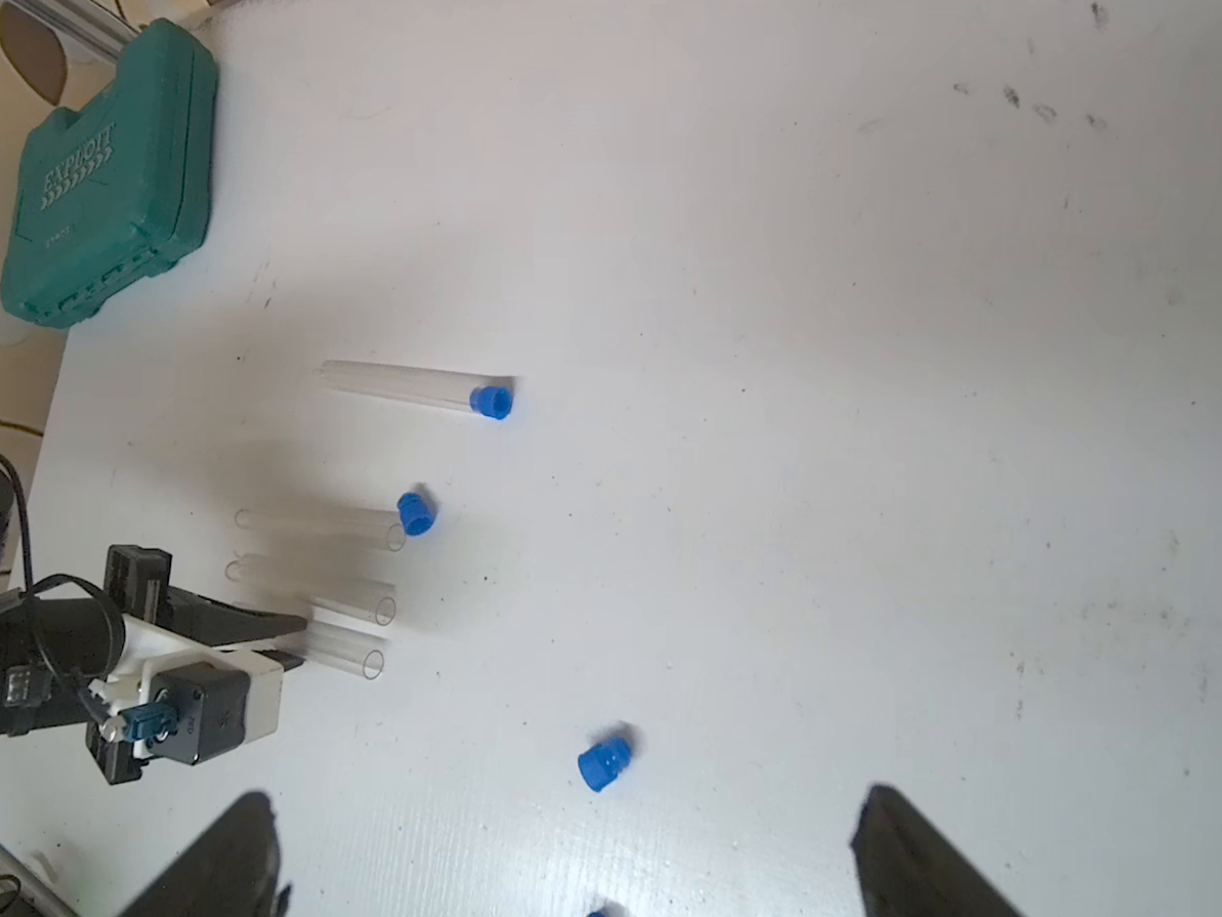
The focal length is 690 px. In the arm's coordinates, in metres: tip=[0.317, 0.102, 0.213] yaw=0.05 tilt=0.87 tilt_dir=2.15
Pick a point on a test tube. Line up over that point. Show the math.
Test tube: at (469, 392)
Where the gripper would land: (824, 710)
Gap right in the image ≈ -0.177 m
Gap up in the image ≈ 0.149 m
Image right, in the arm's axes = (cos(yaw), sin(yaw)) = (cos(0.05), sin(0.05)) = (0.999, 0.050)
Image up, in the arm's axes = (-sin(yaw), cos(yaw)) = (-0.050, 0.999)
Move = gap right × image right + gap up × image up = -0.177 × (0.999, 0.050) + 0.149 × (-0.050, 0.999) = (-0.184, 0.140) m
New position = tip + move = (0.317, 0.102) + (-0.184, 0.140) = (0.133, 0.242) m
Length of the move = √((-0.184)² + 0.140²) = 0.231 m
Lined up before the move (within 0.02 m)? 0.231 ≥ 0.02, so no
